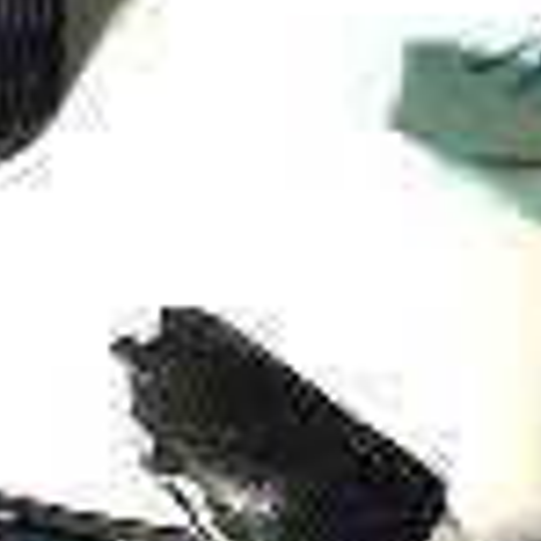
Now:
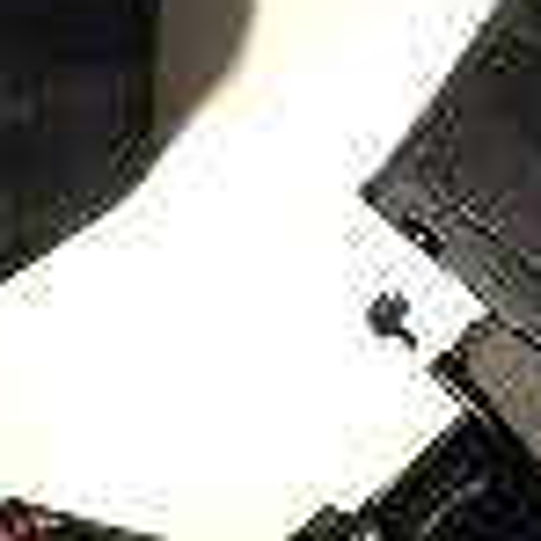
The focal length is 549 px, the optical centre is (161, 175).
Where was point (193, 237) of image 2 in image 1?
[113, 182]
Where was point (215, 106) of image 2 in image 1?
[126, 40]
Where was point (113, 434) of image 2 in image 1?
[50, 407]
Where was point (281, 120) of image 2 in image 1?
[192, 47]
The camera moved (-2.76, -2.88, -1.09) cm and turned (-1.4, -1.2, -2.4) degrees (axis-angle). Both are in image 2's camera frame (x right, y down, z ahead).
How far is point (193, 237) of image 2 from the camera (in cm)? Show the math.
Match in image 1: (113, 182)
Lens distortion: small
Without the rotation = (113, 182) rotated by (1.4, 1.2, 2.4) degrees = (125, 167)
Disparity in y = 167 − 237 = -70 px
Pixels from centre = 167 − 175 = -8 px
Depth = (focal length × move down − pixels from centre × move ahead) / disparity = (549 × (-2.88) − (-8) × (-1.09)) / (-70) = (-1581.12 − 8.72) / (-70) = -1589.84 / (-70) = 22.7 cm
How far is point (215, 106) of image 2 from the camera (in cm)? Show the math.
Match in image 1: (126, 40)
Lens distortion: small
Without the rotation = (126, 40) rotated by (1.4, 1.2, 2.4) degrees = (143, 25)
Disparity in y = 25 − 106 = -81 px
Pixels from centre = 25 − 175 = -150 px
Depth = (focal length × move down − pixels from centre × move ahead) / disparity = (549 × (-2.88) − (-150) × (-1.09)) / (-81) = (-1581.12 − 163.5) / (-81) = -1744.62 / (-81) = 21.5 cm
